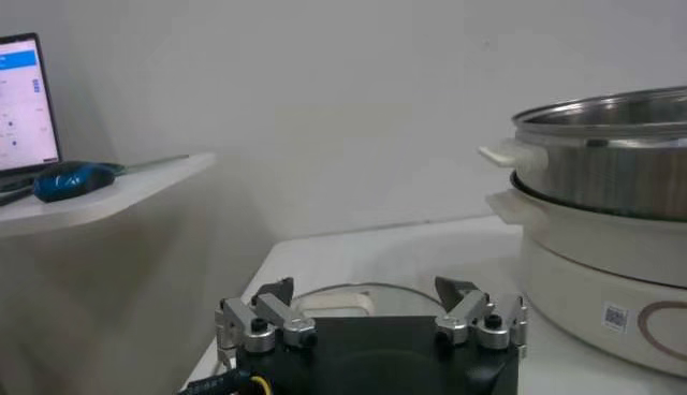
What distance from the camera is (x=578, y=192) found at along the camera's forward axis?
0.995ft

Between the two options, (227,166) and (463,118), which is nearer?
(463,118)

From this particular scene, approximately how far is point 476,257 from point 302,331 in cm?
46.4

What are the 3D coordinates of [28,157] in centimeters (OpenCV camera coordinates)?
(-57.4, -7.8, 62.8)

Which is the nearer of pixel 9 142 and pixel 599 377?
pixel 599 377

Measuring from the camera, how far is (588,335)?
1.073ft

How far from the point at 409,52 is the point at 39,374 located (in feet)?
3.924

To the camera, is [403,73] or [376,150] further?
[376,150]

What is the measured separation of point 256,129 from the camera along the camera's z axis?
69.4 centimetres

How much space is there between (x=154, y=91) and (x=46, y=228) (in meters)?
0.447

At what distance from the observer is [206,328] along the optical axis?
0.840 m

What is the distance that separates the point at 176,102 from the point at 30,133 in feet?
0.827

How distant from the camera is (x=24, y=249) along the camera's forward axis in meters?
0.811

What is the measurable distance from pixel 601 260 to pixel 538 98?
1.430ft

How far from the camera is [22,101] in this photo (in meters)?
0.624

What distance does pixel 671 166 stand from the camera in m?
0.244

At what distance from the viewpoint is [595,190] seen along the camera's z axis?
0.947 feet

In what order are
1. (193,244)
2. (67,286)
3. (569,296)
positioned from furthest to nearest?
(67,286) > (193,244) > (569,296)

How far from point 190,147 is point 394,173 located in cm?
41.6

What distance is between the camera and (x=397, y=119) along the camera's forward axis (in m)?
0.670

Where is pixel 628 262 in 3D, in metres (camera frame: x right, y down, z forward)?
(0.229, 0.050, 0.284)

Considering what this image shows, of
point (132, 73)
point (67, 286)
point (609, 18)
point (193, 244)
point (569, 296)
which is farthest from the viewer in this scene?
point (67, 286)

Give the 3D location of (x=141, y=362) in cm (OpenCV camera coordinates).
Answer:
(-51.9, 40.6, 88.0)
